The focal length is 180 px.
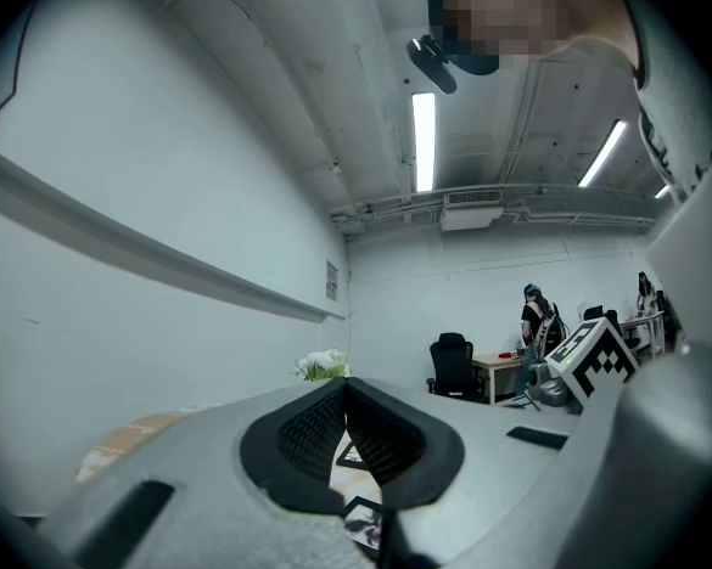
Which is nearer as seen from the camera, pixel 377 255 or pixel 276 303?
pixel 276 303

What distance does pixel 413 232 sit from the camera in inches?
122.47

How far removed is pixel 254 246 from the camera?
1.22 metres

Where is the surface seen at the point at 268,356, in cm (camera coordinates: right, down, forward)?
(-73.1, 61.1, 137.8)

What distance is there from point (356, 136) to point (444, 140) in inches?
43.36

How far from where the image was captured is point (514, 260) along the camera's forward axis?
8.411 ft

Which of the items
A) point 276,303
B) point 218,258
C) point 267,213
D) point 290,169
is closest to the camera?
point 218,258

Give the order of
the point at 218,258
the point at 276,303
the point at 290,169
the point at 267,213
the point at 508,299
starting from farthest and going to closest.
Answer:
the point at 508,299, the point at 290,169, the point at 276,303, the point at 267,213, the point at 218,258

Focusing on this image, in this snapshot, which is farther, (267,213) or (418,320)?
(418,320)

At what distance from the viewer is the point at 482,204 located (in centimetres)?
228.7

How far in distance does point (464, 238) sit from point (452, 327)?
150.4 cm

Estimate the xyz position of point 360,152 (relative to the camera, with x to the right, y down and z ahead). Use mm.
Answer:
(77, -1605, 1963)

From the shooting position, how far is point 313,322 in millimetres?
2170

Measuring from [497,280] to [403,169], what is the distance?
7.234 feet

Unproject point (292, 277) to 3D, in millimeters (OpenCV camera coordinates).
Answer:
(-589, -64, 1648)

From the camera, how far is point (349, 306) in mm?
3034

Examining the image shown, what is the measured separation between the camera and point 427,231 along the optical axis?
3050 mm

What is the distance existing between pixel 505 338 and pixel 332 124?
11.852 feet

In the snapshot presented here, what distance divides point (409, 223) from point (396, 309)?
1.53m

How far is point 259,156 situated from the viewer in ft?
4.20

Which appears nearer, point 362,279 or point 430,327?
point 430,327

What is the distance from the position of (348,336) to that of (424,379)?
1340 millimetres

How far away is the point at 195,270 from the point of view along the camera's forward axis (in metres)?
0.88
